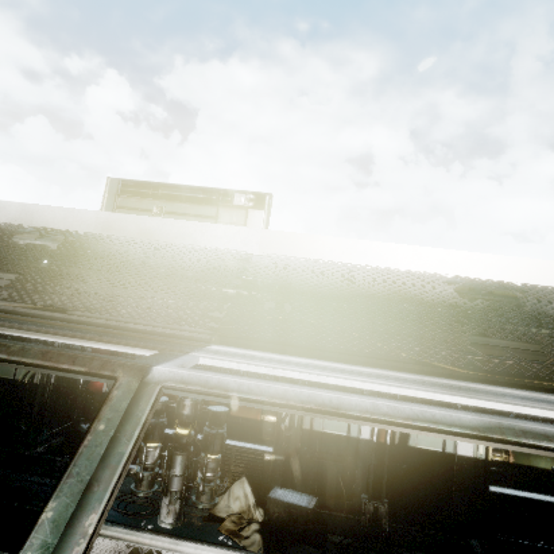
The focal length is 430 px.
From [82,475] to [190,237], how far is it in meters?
2.56

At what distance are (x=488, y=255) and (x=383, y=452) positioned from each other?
6.05 meters

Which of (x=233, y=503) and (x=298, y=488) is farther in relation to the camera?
(x=298, y=488)

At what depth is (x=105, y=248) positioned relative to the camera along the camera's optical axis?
3572 millimetres

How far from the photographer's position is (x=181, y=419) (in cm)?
763

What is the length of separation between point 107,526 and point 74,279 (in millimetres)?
5900

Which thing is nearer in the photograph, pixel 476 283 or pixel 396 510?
pixel 476 283

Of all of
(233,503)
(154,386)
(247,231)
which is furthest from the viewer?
(233,503)

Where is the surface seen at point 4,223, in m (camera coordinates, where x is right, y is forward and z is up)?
(-2.43, 3.90, 0.50)

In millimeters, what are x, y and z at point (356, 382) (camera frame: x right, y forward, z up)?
(375, 2078, -484)

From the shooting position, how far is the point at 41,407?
32.3 ft

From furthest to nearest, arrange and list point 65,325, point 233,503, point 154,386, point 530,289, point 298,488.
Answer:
point 298,488, point 233,503, point 530,289, point 65,325, point 154,386

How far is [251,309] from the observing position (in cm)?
296

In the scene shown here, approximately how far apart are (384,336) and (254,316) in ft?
2.79

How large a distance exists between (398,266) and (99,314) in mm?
2320

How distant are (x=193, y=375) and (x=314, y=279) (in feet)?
5.30

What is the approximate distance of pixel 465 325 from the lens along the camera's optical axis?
2850 mm

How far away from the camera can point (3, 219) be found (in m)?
4.16

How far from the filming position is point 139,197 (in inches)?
267

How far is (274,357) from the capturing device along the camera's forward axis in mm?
2482

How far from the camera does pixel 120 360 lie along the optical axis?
1891mm

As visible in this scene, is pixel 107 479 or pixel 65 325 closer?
pixel 107 479

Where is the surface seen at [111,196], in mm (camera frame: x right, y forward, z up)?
(-2633, 6844, 1306)
